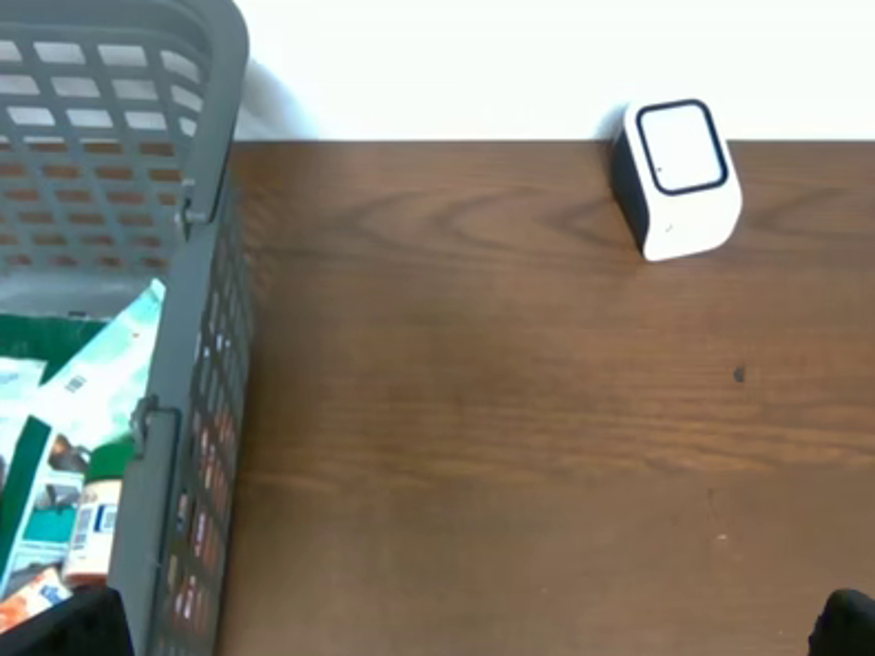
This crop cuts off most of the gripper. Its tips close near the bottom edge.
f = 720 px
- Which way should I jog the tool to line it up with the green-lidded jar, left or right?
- left
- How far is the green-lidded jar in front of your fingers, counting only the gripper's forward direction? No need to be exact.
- 258 millimetres
